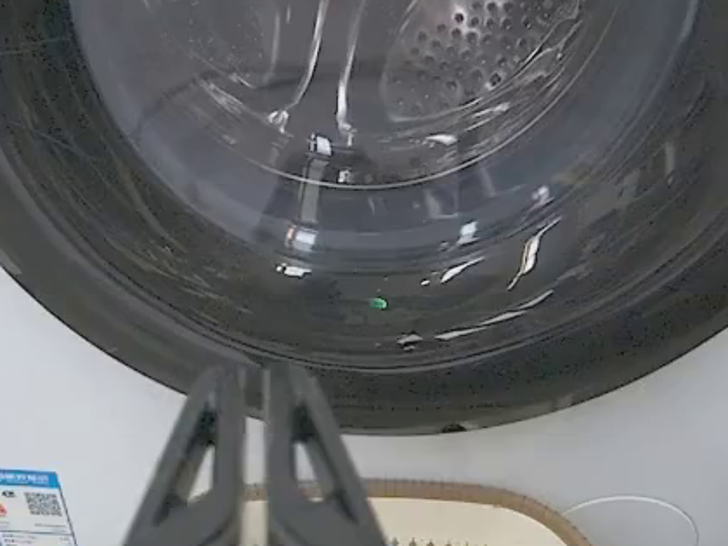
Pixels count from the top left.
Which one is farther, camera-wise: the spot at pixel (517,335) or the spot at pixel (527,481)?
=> spot at pixel (527,481)
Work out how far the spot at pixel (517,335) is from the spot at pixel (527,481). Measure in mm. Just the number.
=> 166
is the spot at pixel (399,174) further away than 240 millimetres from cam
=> yes
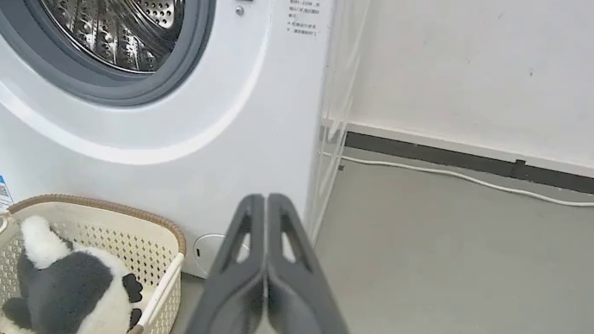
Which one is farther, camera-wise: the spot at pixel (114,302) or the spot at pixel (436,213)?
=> spot at pixel (436,213)
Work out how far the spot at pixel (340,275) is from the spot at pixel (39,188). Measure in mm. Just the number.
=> 538
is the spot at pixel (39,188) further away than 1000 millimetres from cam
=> no
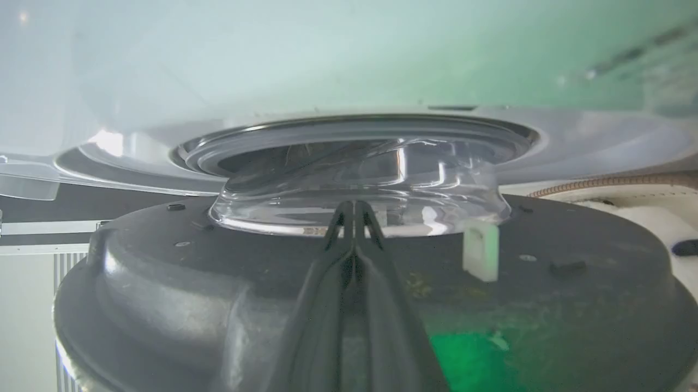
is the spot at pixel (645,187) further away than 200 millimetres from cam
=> yes
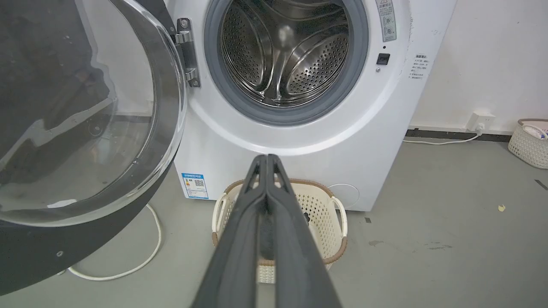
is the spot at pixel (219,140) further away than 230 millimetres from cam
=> yes
